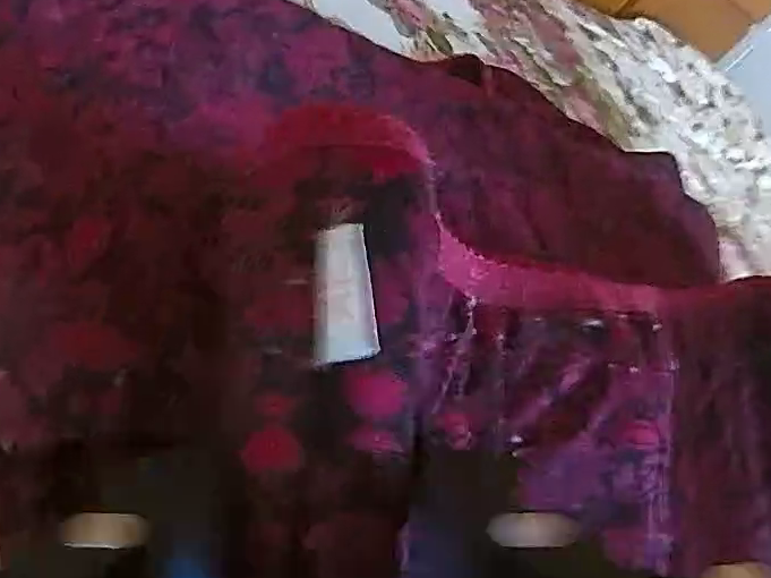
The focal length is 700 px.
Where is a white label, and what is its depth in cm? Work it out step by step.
Location: (347, 332)
Edges: (332, 227), (347, 360)
Span in the image = sqrt((347 - 332)**2 + (360 - 227)**2) = 134 px
True span ~ 2.2 cm
Depth = focal length * true span / span in the image = 700 * 2.2 / 134 = 11.5 cm
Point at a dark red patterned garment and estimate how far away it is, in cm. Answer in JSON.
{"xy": [151, 138], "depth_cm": 17.8}
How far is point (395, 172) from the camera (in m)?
0.120
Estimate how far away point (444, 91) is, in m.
0.258
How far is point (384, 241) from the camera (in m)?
0.112
